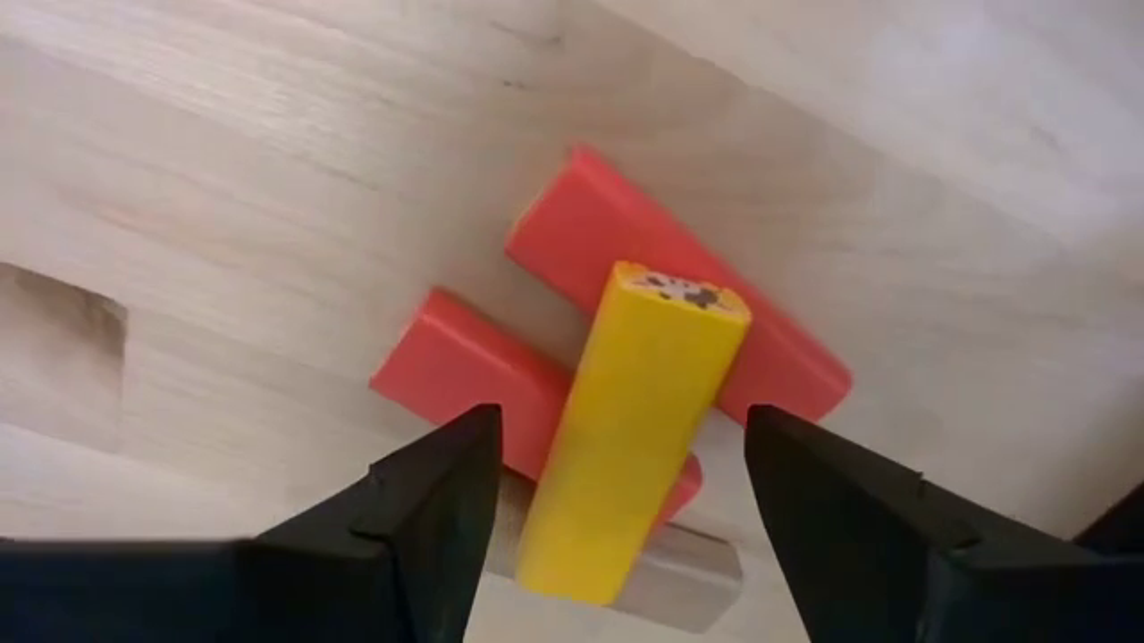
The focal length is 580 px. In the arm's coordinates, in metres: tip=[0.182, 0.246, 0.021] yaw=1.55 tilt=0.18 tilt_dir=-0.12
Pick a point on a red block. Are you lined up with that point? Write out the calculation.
Red block: pixel (594, 224)
Where the gripper would land: (629, 421)
Gap right in the image: about -0.007 m
Gap up in the image: about 0.032 m
Image right, in the arm's axes = (cos(yaw), sin(yaw)) = (cos(1.55), sin(1.55)) = (0.021, 1.000)
Image up, in the arm's axes = (-sin(yaw), cos(yaw)) = (-1.000, 0.021)
Move = gap right * image right + gap up * image up = -0.007 * (0.021, 1.000) + 0.032 * (-1.000, 0.021) = (-0.032, -0.006) m
New position = tip + move = (0.182, 0.246) + (-0.032, -0.006) = (0.150, 0.240) m
Distance to move = sqrt((-0.032)^2 + (-0.006)^2) = 0.033 m
Lined up (within 0.02 m)? 0.033 >= 0.02, so no
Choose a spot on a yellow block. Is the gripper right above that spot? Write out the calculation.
Yellow block: pixel (669, 327)
Where the gripper would land: (629, 421)
Gap right in the image: about 0.007 m
Gap up in the image: about 0.020 m
Image right, in the arm's axes = (cos(yaw), sin(yaw)) = (cos(1.55), sin(1.55)) = (0.021, 1.000)
Image up, in the arm's axes = (-sin(yaw), cos(yaw)) = (-1.000, 0.021)
Move = gap right * image right + gap up * image up = 0.007 * (0.021, 1.000) + 0.020 * (-1.000, 0.021) = (-0.020, 0.007) m
New position = tip + move = (0.182, 0.246) + (-0.020, 0.007) = (0.162, 0.253) m
Distance to move = sqrt((-0.020)^2 + 0.007^2) = 0.021 m
Lined up (within 0.02 m)? 0.021 >= 0.02, so no
